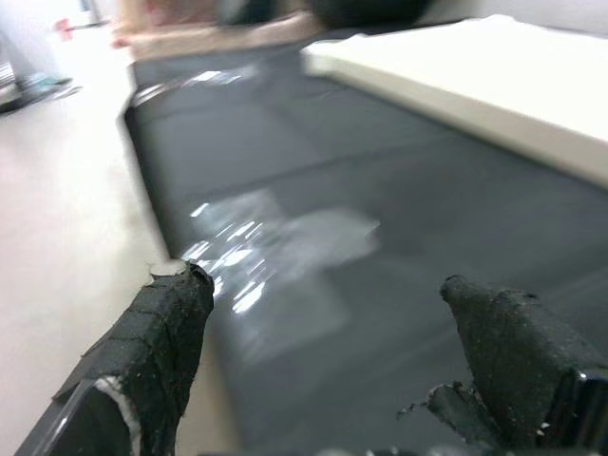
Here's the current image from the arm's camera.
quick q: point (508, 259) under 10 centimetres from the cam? No.
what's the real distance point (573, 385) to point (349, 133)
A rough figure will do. Roughly 38 centimetres.
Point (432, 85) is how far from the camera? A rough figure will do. Roughly 45 centimetres.
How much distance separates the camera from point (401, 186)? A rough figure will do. Roughly 33 centimetres.
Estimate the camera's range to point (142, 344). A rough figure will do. Roughly 7 centimetres.
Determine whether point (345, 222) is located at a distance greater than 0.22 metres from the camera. Yes.
